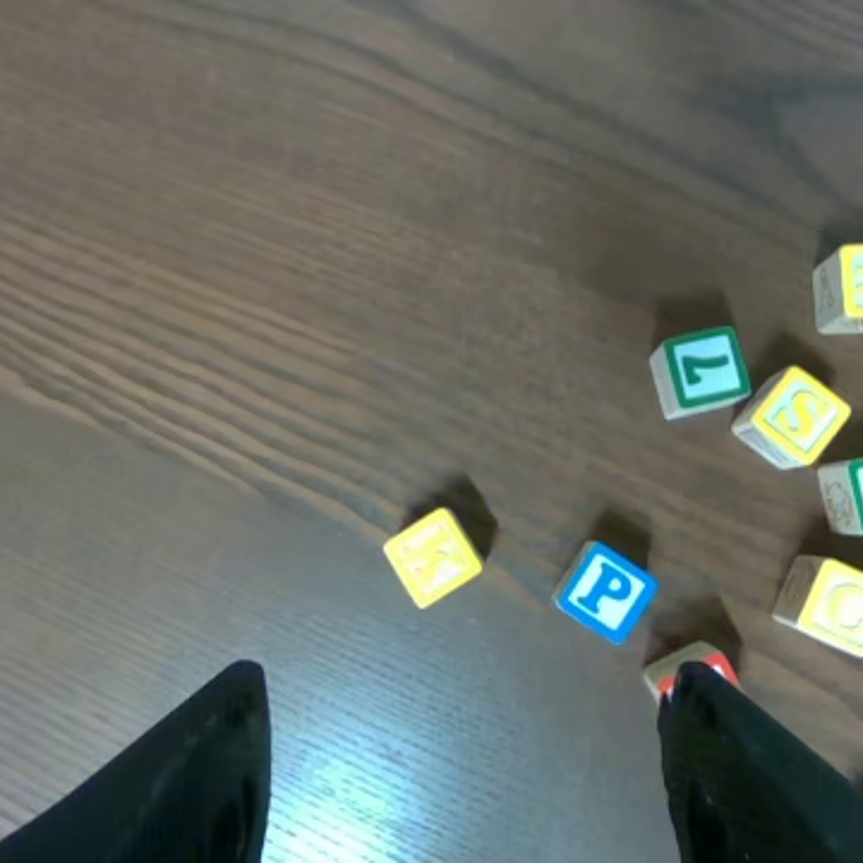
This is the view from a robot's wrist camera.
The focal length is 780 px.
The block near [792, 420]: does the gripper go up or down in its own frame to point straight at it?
down

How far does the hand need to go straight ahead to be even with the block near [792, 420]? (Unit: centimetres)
21.1 cm

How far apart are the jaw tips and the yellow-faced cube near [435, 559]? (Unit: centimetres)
21.8 cm

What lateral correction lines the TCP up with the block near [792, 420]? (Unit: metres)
right by 0.134 m

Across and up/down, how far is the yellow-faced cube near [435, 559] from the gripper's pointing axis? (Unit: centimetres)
left by 0.9 cm, down by 11.1 cm

